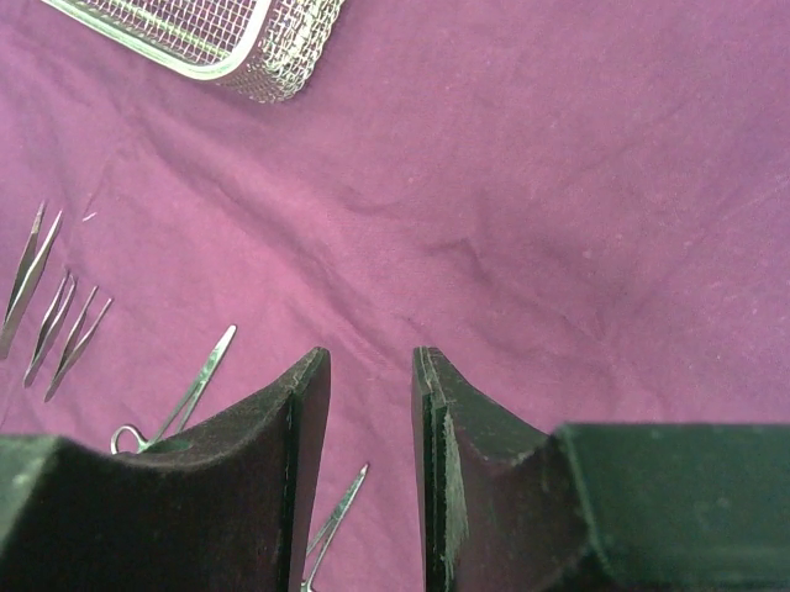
The lateral shift required before the jaws line up with the tweezers at pixel <33, 262> is 247 mm to the left.
Looking down the gripper's axis, the fingertips are behind the tweezers at pixel <33, 262> by 161 mm.
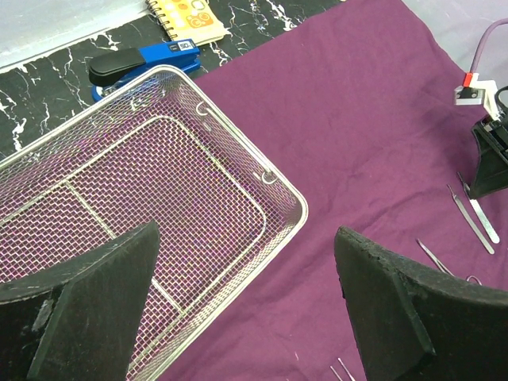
The lateral shift required before the jaws line up with the blue stapler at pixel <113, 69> is 156 mm to the left.
Looking down the gripper's axis, the fingertips are behind the orange notebook by 404 mm.
